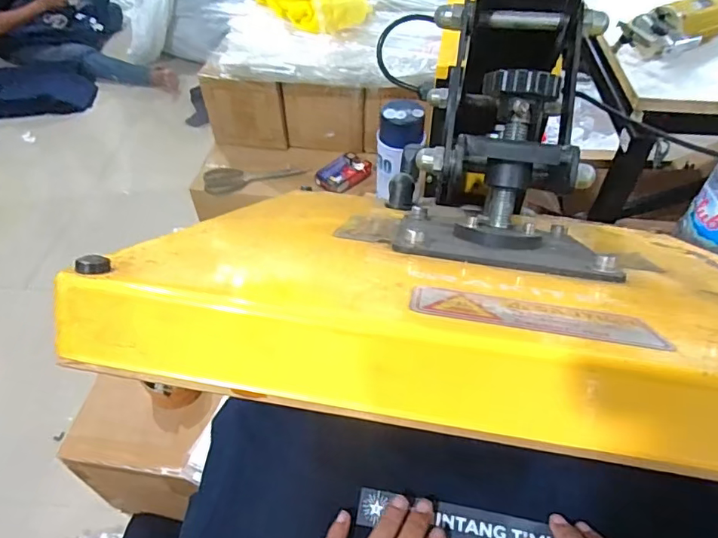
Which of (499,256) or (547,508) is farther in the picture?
(547,508)

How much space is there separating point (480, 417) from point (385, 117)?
0.555 metres

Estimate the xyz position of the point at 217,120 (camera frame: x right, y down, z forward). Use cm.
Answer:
(-26.1, -27.4, 94.7)

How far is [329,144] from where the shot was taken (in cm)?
102.2

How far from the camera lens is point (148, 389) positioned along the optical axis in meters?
0.719

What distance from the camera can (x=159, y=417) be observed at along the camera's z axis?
70.6cm

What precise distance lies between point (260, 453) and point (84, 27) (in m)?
2.403

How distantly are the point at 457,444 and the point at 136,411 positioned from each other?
19.03 inches

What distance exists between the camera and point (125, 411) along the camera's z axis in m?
0.710

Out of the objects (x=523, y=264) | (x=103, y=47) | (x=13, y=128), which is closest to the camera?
(x=523, y=264)

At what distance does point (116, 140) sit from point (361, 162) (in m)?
1.432

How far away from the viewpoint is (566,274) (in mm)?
291

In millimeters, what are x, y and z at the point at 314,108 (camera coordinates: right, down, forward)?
(-85, -305, 974)

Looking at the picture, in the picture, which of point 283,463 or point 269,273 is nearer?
point 269,273

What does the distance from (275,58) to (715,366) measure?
0.803 metres

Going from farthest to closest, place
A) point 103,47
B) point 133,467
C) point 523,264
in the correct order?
point 103,47
point 133,467
point 523,264

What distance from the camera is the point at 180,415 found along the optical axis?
0.705 m

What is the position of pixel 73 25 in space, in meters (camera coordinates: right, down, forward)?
(-1.216, -1.039, 2.182)

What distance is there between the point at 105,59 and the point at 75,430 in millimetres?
1999

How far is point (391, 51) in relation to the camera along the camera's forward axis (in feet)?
2.692

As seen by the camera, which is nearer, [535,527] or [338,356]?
[338,356]

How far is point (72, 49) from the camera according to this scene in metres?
2.167

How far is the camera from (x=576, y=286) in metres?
0.268
